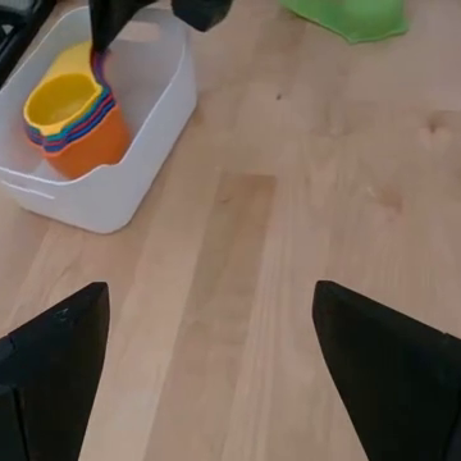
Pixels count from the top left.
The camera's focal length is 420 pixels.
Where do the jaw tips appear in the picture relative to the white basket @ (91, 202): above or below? In the picture, the jaw tips are below the white basket @ (91, 202).
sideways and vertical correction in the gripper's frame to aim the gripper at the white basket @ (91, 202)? Shift 0.075 m to the left and 0.029 m down.
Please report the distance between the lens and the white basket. The depth is 0.312 m.
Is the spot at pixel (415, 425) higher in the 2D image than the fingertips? No.
